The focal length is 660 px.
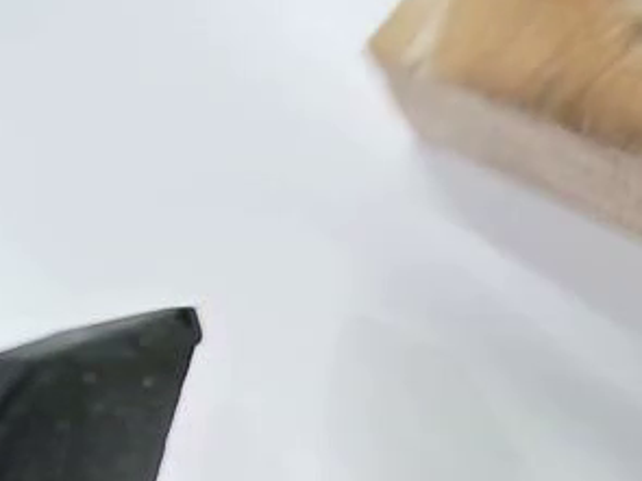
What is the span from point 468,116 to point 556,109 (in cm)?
2.4

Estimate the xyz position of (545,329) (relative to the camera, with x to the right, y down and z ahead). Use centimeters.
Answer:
(4.1, 1.6, 11.4)

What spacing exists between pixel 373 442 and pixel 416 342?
20 millimetres

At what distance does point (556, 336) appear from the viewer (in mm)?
113

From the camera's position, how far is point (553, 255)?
0.121 metres

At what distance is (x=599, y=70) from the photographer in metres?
0.101

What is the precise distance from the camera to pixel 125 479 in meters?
0.082

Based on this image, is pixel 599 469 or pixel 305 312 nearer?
pixel 599 469

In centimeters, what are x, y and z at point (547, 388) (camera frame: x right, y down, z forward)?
(4.0, 2.6, 11.0)

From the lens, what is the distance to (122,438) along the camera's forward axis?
0.082 metres

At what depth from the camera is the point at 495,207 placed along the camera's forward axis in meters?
0.132

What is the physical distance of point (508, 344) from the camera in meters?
0.116

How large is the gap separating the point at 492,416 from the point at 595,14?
0.230 ft

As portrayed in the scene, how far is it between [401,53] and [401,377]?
0.063m

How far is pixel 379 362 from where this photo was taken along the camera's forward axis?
12.5 cm

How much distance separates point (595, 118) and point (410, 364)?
0.180 ft

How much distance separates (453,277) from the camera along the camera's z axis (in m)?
0.127

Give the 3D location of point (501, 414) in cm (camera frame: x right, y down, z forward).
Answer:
(3.2, 3.1, 11.1)

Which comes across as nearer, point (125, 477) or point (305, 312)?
point (125, 477)

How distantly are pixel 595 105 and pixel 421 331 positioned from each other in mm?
52
